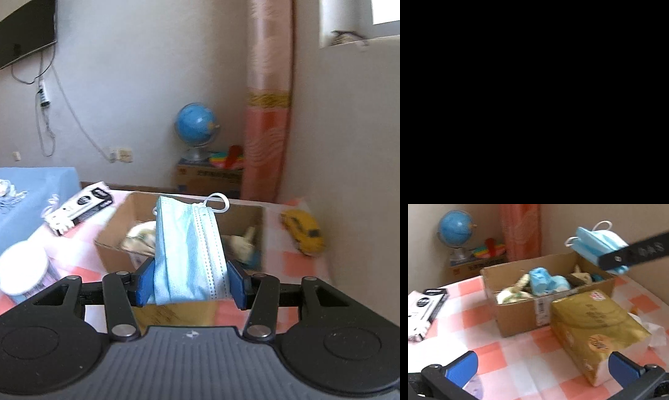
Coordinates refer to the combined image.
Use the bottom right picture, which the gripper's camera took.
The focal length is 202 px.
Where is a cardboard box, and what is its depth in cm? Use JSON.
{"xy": [519, 313], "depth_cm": 31.2}
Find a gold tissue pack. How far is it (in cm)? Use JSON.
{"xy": [594, 327], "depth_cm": 26.3}
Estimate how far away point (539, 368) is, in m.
0.28
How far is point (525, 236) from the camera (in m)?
0.91
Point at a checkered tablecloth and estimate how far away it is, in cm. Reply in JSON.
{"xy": [519, 372], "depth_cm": 27.9}
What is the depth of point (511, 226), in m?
0.88
